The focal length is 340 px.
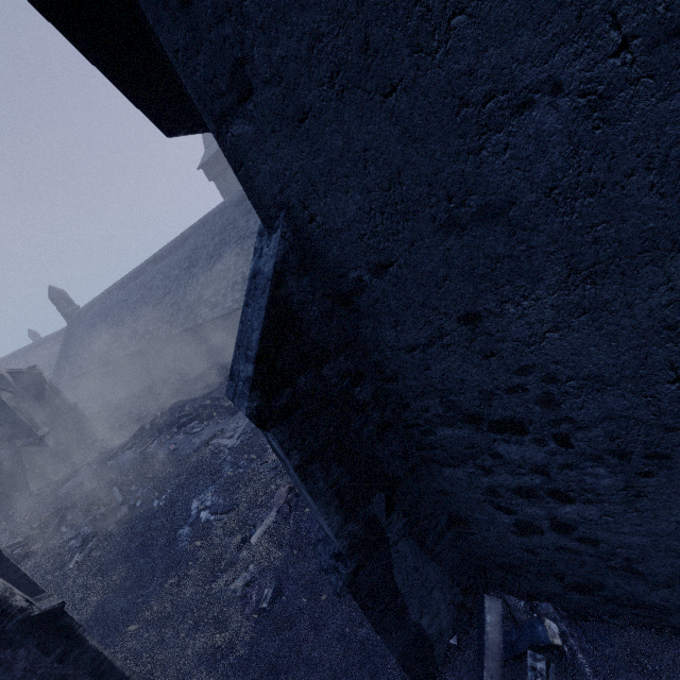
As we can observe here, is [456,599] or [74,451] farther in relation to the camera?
[74,451]

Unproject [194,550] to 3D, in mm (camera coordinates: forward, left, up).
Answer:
(7434, 3171, -4611)

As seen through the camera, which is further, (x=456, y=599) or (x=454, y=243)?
(x=456, y=599)

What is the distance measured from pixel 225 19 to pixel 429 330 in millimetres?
2364

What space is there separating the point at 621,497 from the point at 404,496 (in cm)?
170

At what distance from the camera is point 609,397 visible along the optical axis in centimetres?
225

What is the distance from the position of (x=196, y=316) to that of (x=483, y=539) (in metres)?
22.1

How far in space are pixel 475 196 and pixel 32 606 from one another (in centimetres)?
675

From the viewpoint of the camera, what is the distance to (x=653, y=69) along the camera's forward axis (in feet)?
4.73

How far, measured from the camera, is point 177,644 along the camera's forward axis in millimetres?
5555

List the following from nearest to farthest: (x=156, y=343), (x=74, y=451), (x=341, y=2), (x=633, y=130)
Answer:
(x=633, y=130) < (x=341, y=2) < (x=74, y=451) < (x=156, y=343)

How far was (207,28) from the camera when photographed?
2.11m

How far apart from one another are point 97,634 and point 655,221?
10.0 metres

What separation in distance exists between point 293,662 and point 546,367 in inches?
197

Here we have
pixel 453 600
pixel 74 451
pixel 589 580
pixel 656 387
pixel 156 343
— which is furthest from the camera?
pixel 156 343

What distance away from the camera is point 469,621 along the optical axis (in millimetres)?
3883

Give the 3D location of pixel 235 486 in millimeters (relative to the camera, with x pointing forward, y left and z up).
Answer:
(8695, 2677, -3736)

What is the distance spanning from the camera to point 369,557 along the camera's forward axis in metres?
3.09

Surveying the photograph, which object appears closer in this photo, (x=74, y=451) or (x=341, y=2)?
(x=341, y=2)

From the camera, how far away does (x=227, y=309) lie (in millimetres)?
20109

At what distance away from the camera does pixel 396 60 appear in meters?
1.80

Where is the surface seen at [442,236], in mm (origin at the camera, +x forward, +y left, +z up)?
(2166, -653, 660)

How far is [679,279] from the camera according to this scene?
5.82 ft
